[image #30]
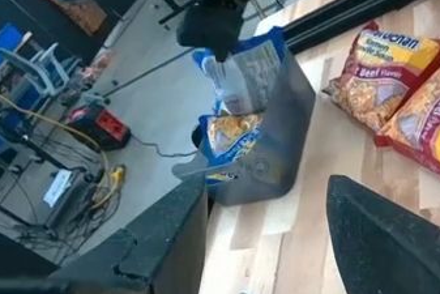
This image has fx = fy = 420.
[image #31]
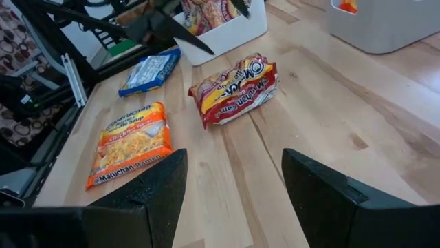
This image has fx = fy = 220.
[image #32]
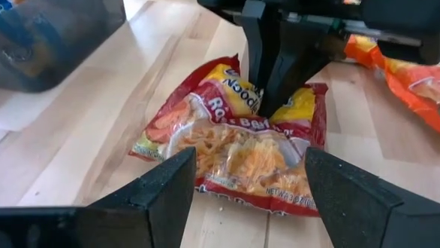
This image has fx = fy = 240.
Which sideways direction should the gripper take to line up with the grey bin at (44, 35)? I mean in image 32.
Left
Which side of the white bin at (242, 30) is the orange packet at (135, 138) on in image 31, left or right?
Left
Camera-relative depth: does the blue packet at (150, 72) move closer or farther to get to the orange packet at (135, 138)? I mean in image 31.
Closer
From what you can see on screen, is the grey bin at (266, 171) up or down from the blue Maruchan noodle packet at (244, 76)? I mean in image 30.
Down
